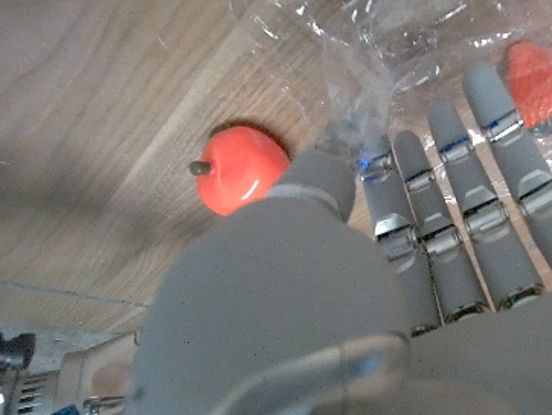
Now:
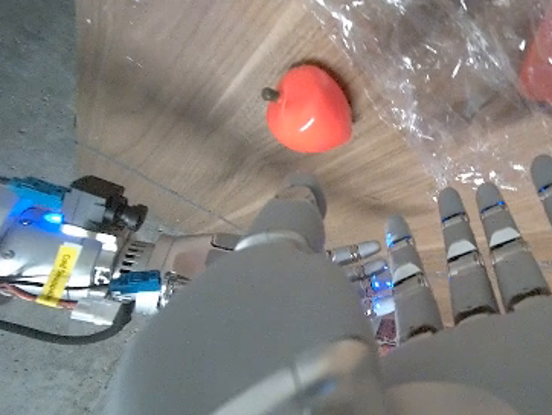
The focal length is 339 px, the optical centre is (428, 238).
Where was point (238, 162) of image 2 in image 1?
[156, 241]
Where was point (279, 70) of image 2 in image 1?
[199, 137]
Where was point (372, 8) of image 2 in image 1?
[302, 59]
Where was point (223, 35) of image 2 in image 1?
[121, 112]
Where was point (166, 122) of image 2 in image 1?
[52, 219]
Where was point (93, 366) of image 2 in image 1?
out of view
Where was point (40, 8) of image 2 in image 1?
out of view
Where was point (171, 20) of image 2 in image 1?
[47, 106]
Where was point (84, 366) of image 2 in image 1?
out of view
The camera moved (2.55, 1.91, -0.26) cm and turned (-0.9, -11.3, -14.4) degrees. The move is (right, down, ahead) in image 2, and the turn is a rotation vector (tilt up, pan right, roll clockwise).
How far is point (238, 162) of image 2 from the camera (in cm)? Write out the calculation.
Same point in image 1: (156, 241)
Lens distortion: small, but non-square pixels can throw off triangulation
Depth ≈ 41.9 cm
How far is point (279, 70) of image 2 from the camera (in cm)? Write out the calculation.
Same point in image 1: (199, 137)
Lens distortion: small, but non-square pixels can throw off triangulation
Depth ≈ 26.6 cm
